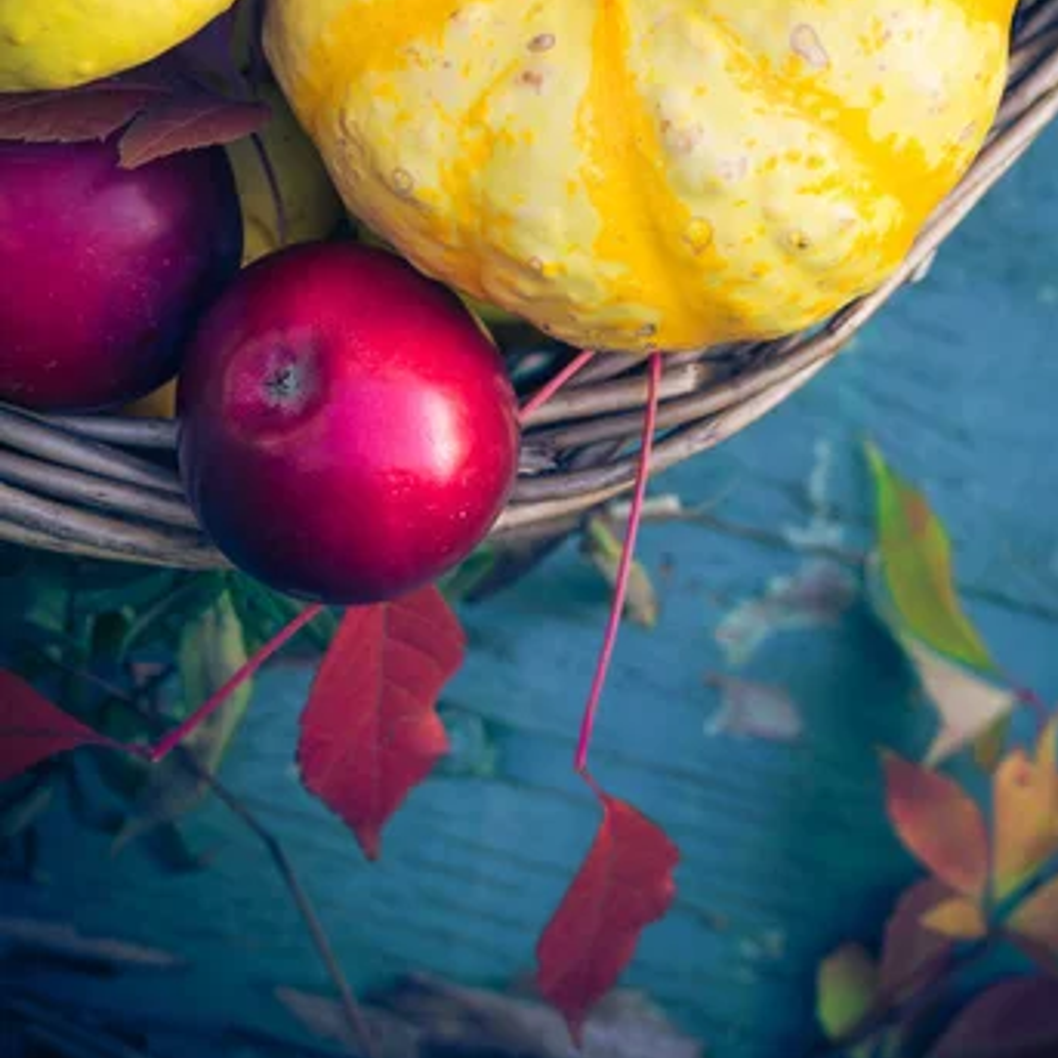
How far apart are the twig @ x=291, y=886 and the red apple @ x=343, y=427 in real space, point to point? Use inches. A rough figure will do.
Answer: 10 inches.
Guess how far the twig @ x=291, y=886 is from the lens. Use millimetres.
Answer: 649 millimetres.
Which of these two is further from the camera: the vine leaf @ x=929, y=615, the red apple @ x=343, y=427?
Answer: The vine leaf.
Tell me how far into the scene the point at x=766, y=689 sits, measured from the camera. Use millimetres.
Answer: 656 millimetres.
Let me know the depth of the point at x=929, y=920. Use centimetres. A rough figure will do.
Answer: 64 centimetres.
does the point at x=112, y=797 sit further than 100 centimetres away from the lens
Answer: No.
